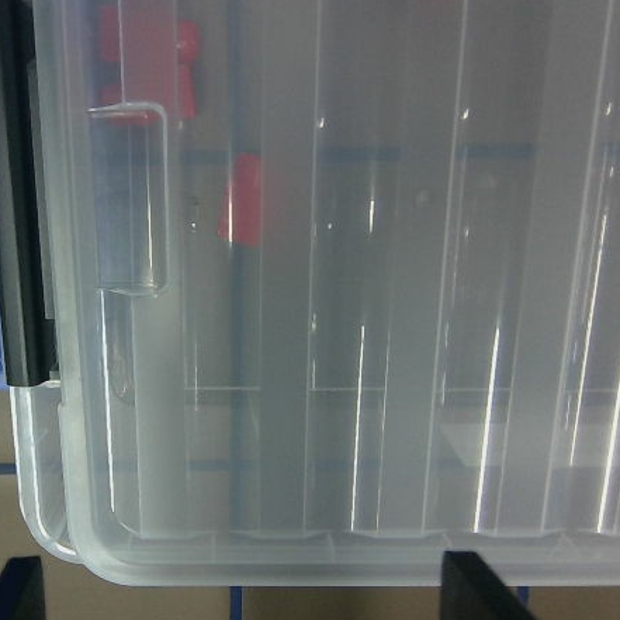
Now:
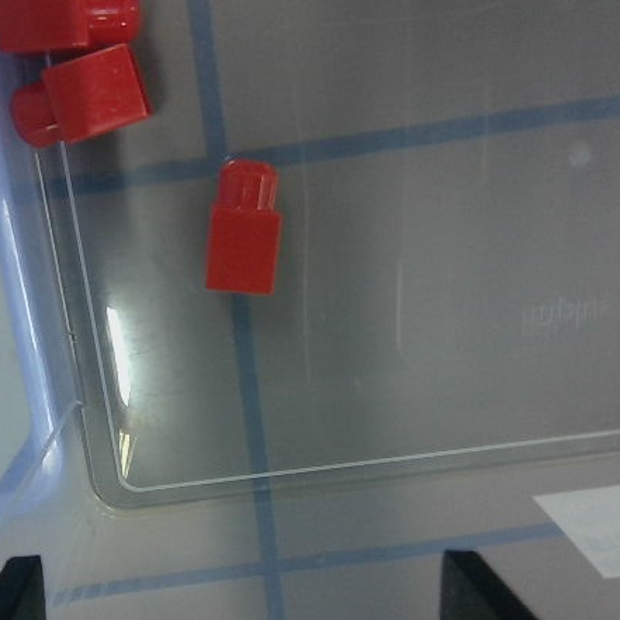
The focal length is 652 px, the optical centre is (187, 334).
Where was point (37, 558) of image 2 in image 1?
on the gripper
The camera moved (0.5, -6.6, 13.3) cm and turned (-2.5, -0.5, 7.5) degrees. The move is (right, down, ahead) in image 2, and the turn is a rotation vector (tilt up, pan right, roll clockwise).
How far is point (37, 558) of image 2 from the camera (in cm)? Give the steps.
Match in image 1: it moves with the camera, so can't triangulate
Estimated depth ≈ 14.2 cm
